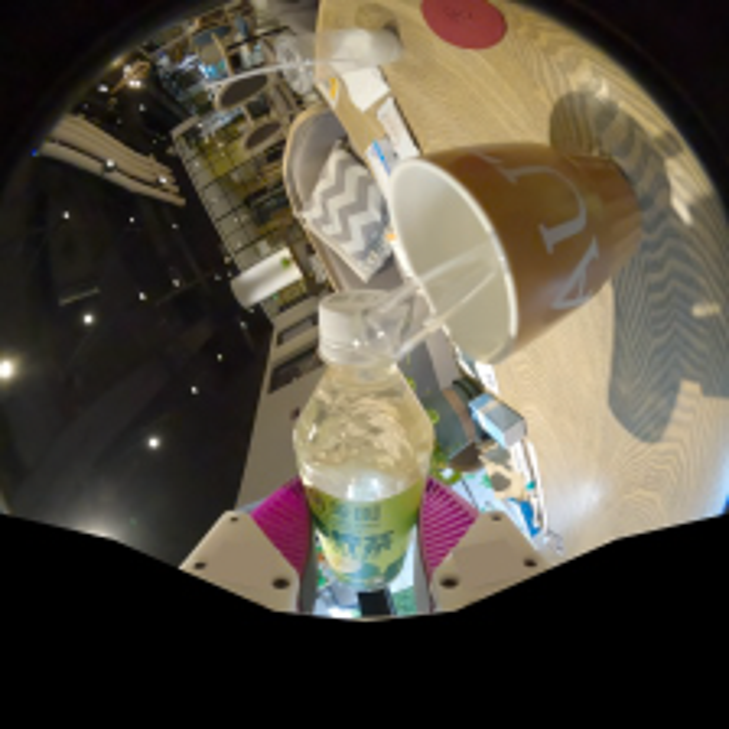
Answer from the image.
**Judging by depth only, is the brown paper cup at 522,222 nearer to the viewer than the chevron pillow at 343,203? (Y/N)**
Y

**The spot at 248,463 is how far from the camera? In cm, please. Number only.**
251.6

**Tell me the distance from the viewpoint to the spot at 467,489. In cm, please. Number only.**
142.0

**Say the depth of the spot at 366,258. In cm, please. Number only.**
119.5

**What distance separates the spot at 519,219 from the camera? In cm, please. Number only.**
6.5

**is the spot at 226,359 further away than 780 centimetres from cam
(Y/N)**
N

